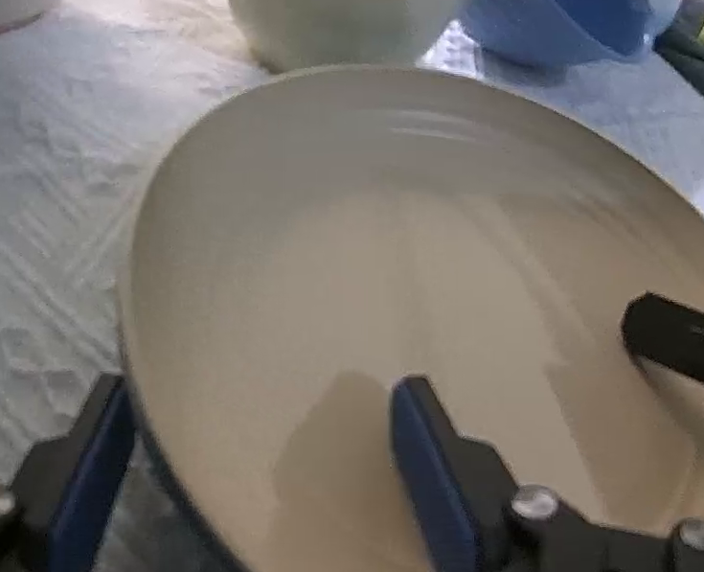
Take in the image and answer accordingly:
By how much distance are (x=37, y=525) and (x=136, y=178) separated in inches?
5.37

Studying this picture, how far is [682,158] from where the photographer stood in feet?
1.033

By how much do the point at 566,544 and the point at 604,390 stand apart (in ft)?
0.326

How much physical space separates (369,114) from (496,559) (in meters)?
0.149

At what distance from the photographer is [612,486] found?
0.462 feet

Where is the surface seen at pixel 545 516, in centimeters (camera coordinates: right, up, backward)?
(2.9, -3.4, -7.9)

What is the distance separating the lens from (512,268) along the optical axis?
0.602 feet

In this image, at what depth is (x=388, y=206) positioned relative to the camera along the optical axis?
0.594ft

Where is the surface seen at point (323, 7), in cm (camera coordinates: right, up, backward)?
(-0.8, 10.5, -20.5)

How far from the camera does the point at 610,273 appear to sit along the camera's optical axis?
7.46 inches

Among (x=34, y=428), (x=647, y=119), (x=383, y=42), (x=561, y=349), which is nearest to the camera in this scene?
(x=34, y=428)

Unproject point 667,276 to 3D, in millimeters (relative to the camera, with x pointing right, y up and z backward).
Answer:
(113, 1, -188)

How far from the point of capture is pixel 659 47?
17.30 inches

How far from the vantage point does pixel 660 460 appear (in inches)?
5.79

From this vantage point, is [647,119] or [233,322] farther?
[647,119]

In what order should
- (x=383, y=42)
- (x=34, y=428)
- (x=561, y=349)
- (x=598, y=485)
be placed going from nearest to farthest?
(x=34, y=428) → (x=598, y=485) → (x=561, y=349) → (x=383, y=42)

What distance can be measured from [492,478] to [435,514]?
0.036 ft

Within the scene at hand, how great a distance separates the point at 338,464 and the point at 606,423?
3.23 inches

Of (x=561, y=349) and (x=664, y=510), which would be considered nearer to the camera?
(x=664, y=510)

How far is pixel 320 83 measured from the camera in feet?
0.580

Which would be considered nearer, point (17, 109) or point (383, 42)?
point (17, 109)

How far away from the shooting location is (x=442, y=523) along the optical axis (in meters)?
0.087

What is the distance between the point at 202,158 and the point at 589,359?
12.6cm
